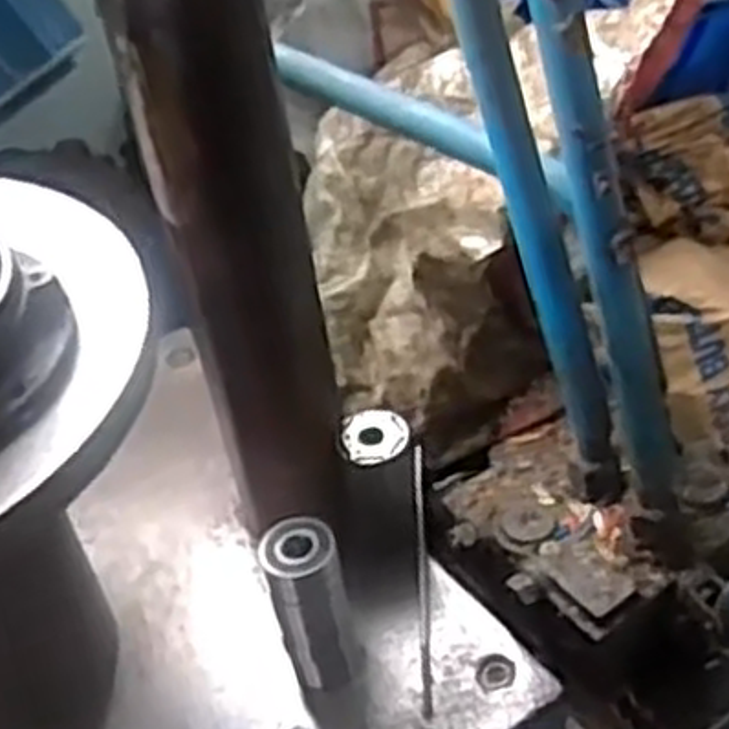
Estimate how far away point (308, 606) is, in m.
0.582
